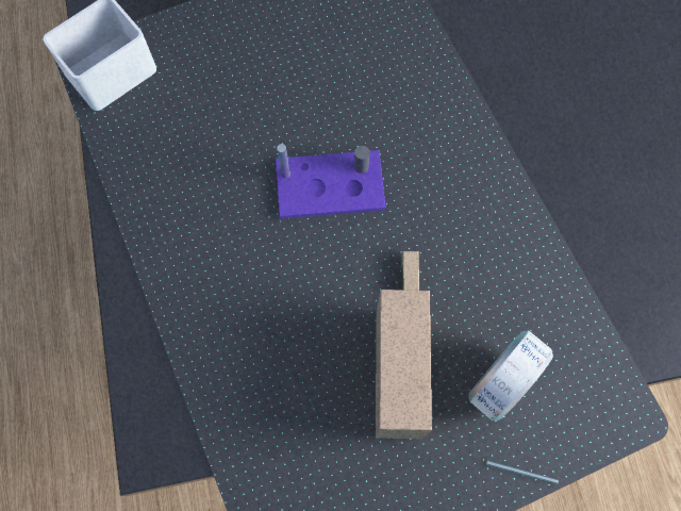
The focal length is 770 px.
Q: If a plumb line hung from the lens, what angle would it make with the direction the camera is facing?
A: approx. 18 deg
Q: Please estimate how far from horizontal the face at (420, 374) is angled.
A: approx. 0 deg
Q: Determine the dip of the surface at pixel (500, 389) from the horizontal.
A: approx. 35 deg
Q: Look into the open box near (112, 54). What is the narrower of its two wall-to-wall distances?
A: approx. 6 cm
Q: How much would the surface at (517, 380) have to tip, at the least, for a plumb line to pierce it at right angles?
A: approx. 14 deg
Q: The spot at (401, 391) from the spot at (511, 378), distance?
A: approx. 10 cm
